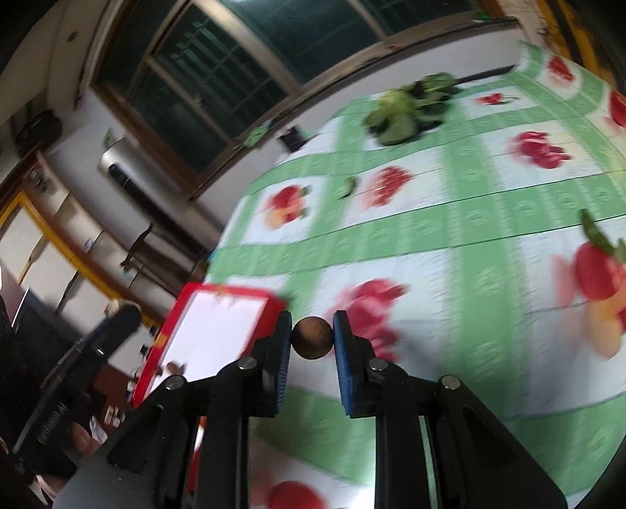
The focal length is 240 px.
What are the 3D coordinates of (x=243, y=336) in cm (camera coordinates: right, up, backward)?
(-7.9, -9.3, -26.8)

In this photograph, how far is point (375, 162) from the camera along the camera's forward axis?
0.357 meters

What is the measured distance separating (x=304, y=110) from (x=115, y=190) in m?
1.688

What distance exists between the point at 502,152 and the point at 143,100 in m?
2.320

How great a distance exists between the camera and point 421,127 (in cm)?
32.0

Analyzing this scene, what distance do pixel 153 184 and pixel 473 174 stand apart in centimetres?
198.4

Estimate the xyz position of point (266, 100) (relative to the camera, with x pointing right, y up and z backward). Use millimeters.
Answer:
(-294, 1055, -1352)

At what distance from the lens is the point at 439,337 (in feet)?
0.457

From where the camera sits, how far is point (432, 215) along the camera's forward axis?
0.210 metres

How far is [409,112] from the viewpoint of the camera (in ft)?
1.053

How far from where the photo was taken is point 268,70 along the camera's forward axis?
1.084 meters

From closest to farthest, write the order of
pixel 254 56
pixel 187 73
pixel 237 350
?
pixel 237 350
pixel 254 56
pixel 187 73

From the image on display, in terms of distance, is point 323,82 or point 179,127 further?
point 179,127

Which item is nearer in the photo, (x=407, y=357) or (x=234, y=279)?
(x=407, y=357)

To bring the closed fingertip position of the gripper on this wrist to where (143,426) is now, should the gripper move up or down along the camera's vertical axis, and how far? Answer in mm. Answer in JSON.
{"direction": "down", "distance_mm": 20}

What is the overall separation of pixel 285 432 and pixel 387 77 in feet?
4.342

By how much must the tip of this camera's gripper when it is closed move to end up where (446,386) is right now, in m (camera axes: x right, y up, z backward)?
(0.052, -0.014, 0.056)

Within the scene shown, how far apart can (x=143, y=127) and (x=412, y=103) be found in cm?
217.9

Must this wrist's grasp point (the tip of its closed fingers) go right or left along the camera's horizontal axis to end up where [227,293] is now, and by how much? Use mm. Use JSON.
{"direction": "left", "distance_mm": 119}

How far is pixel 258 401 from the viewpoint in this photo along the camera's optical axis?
7.6cm

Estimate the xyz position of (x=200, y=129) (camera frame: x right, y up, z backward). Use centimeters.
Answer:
(-85.7, 99.5, -154.0)

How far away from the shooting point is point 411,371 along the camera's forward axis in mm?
137

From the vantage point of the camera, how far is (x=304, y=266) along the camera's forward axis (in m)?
0.298

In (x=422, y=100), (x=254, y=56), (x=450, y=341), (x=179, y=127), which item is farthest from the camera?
(x=179, y=127)

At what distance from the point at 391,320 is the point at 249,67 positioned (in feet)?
5.547

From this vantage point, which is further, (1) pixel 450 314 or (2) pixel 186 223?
(2) pixel 186 223

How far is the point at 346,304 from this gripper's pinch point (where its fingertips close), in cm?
8.9
